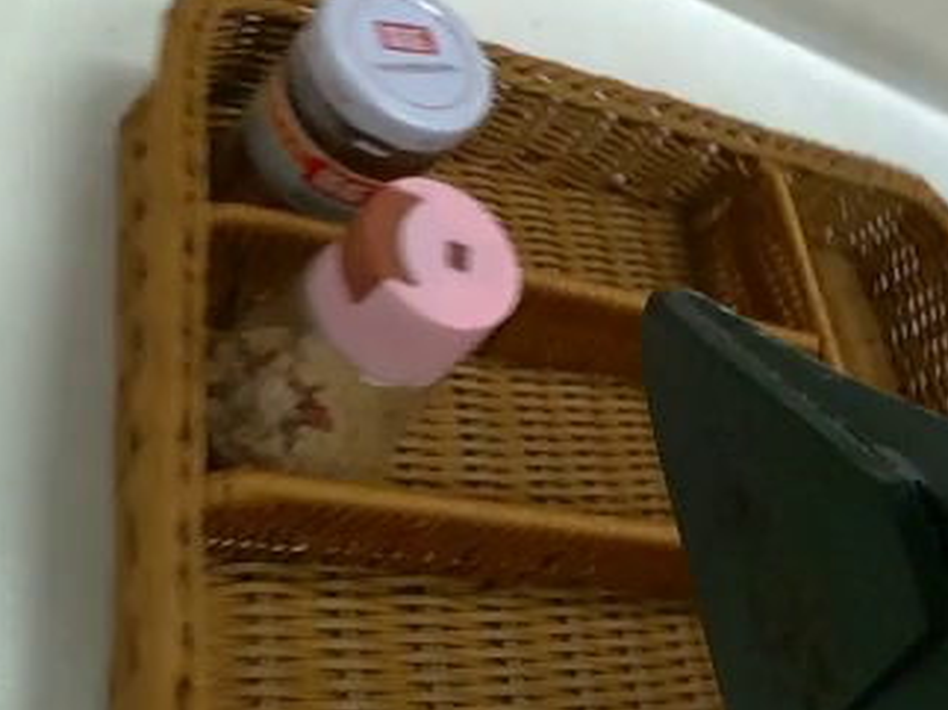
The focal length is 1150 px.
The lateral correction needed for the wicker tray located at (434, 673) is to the right.
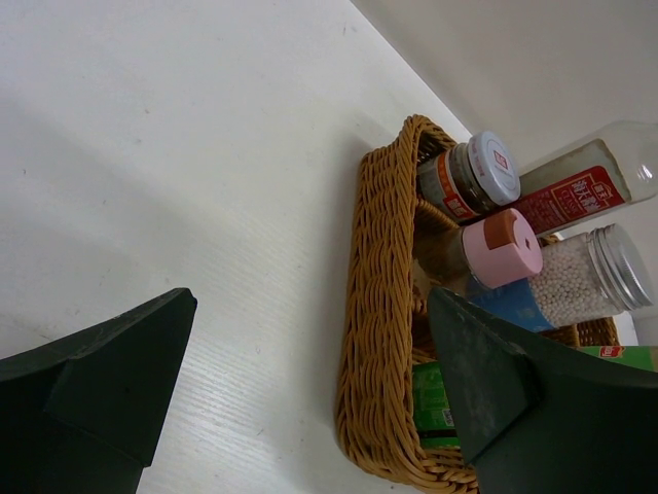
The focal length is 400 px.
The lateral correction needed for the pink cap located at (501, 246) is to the right.
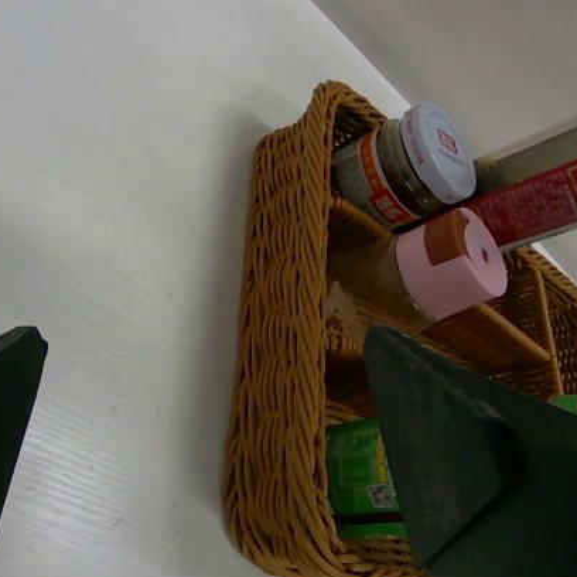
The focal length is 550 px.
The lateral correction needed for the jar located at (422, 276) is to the right.
